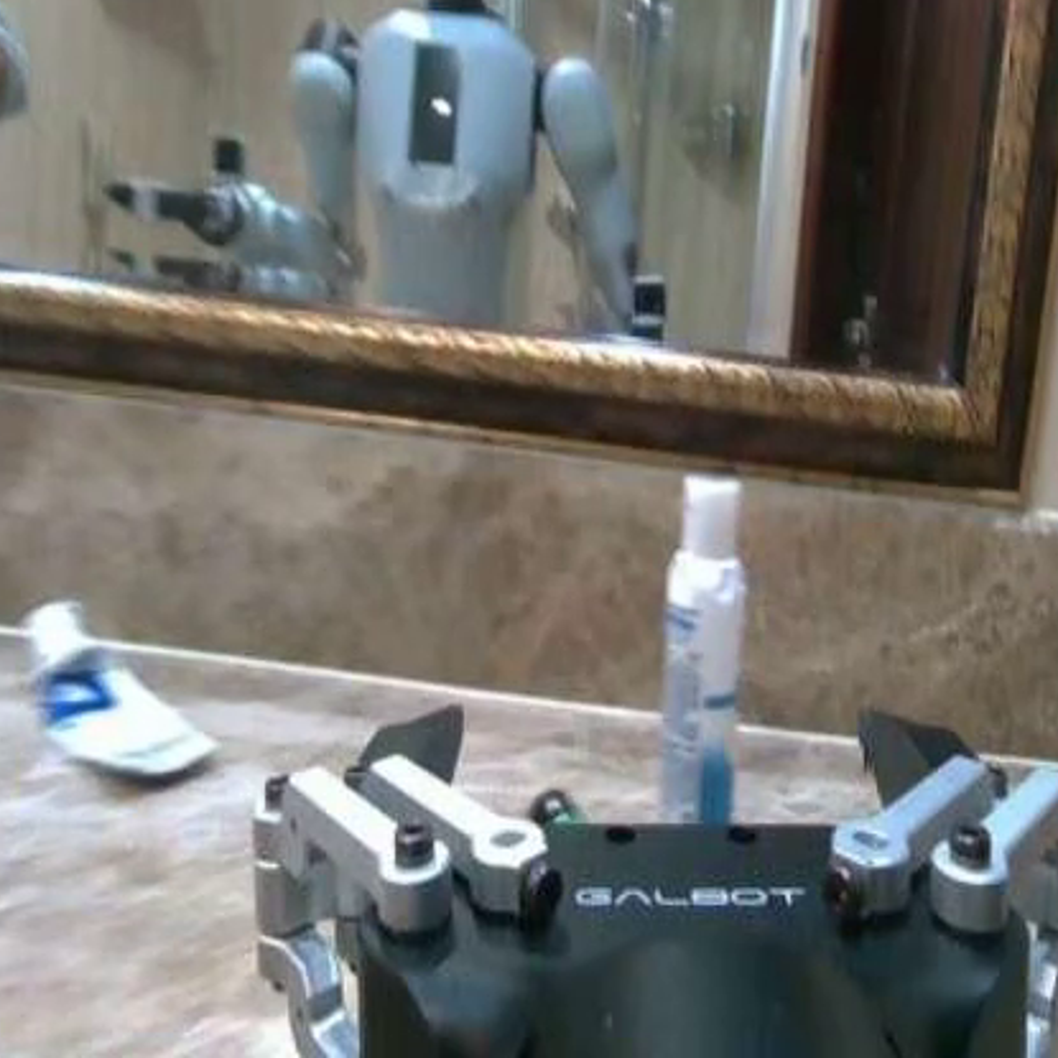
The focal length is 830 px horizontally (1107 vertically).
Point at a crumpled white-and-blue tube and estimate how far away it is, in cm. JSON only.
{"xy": [115, 710], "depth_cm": 46.6}
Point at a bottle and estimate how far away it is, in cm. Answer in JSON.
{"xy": [694, 646], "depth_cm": 40.2}
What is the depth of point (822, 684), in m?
0.54
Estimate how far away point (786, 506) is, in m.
0.53
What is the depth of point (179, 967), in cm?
31.6
